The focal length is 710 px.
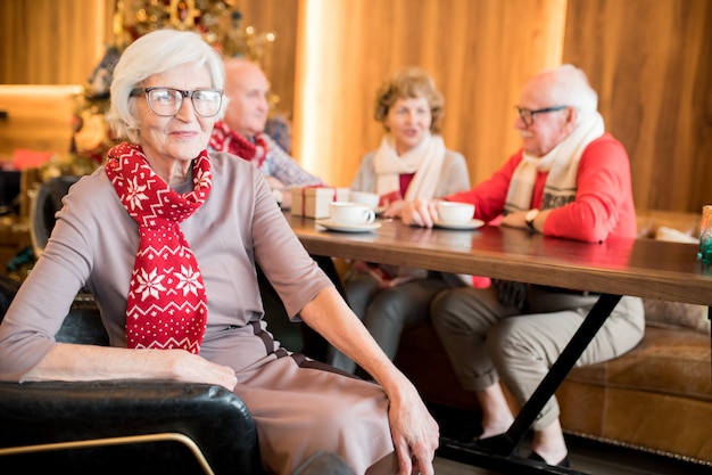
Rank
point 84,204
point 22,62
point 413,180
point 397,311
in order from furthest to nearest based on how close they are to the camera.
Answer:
1. point 22,62
2. point 413,180
3. point 397,311
4. point 84,204

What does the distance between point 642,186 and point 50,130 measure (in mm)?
4657

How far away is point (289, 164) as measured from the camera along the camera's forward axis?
2857mm

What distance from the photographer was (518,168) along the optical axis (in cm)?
240

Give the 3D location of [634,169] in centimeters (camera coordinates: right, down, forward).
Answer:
(157, -38, 399)

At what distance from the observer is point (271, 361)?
4.65 ft

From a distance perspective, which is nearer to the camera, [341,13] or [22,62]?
[341,13]

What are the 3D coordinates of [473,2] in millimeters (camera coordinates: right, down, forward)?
(750, -1493, 4508)

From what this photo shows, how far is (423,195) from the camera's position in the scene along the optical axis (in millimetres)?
3016

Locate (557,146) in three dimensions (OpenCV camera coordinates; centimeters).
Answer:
(64, -29, 224)

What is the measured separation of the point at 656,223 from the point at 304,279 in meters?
2.01

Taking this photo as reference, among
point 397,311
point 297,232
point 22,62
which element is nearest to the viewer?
point 297,232

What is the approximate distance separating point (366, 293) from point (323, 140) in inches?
109

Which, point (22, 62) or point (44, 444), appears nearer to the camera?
point (44, 444)

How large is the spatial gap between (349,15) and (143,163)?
3854mm

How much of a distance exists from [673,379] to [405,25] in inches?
127

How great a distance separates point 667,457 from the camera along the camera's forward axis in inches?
92.7

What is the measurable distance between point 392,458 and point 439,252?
21.3 inches

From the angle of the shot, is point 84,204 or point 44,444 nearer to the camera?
point 44,444

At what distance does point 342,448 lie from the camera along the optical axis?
45.6 inches

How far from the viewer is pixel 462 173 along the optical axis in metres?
3.07

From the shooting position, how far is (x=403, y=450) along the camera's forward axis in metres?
1.20

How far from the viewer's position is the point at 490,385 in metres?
2.26
